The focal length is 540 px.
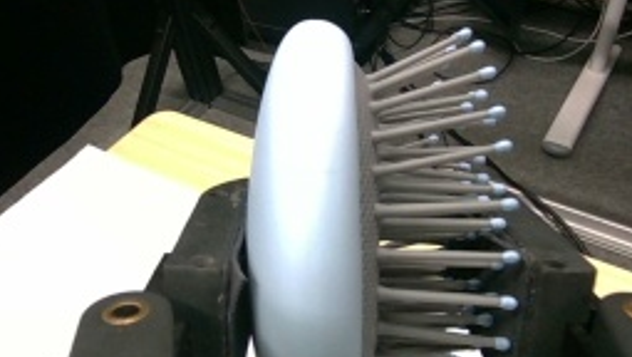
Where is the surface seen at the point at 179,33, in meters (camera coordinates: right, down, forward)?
(-0.384, -0.407, 1.513)

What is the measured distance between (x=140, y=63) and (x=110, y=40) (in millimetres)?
329

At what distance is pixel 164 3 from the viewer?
1.464 meters

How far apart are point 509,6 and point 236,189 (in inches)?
62.88

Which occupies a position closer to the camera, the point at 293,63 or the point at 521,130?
the point at 293,63

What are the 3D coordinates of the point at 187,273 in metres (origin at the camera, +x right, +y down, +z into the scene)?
(-0.018, 0.013, 0.073)

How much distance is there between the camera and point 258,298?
0.247 feet

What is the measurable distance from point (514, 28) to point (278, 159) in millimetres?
1630

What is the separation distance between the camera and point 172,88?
172.7 centimetres

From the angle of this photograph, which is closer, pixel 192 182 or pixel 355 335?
pixel 355 335

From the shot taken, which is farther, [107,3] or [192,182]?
[107,3]

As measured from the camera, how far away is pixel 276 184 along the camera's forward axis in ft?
0.242

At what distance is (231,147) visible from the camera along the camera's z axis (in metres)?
0.544

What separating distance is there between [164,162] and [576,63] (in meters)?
1.433

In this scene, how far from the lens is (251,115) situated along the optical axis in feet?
5.360

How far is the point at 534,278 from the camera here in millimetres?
76

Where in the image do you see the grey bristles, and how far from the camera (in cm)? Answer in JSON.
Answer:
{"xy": [439, 216], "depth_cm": 8.9}

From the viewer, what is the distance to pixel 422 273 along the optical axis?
0.293ft
